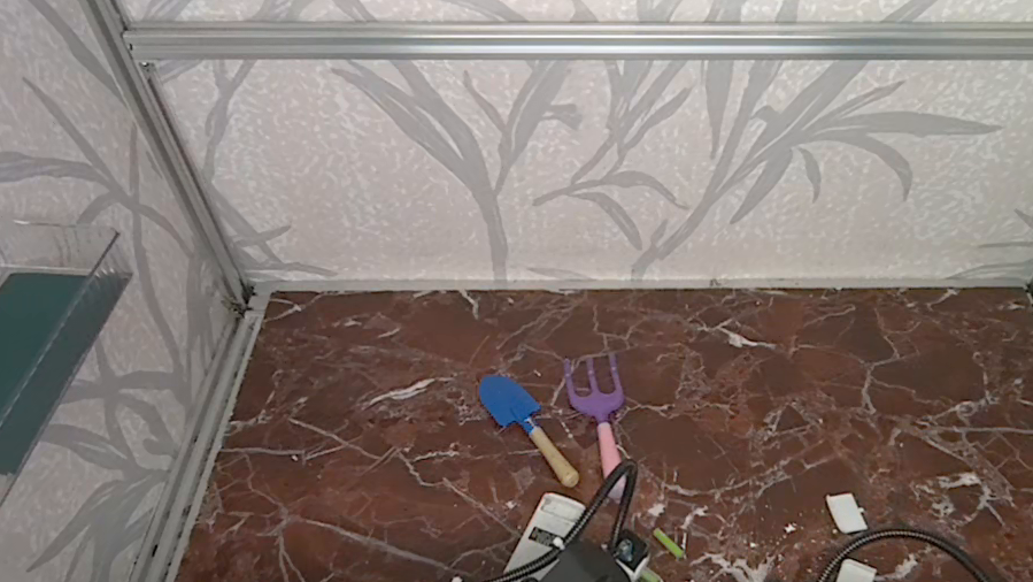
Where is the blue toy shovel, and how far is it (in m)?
(507, 401), 1.126 m
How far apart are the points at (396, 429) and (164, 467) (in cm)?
31.3
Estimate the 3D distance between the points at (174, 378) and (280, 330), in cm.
15.1
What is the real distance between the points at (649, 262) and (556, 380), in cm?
24.8
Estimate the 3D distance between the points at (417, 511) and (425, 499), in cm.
1.7
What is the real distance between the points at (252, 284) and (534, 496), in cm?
58.5
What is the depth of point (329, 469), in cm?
105.4
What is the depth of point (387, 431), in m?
1.090
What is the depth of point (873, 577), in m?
0.951
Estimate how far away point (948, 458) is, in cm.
106.7
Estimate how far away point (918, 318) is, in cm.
121.7
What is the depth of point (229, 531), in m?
0.996
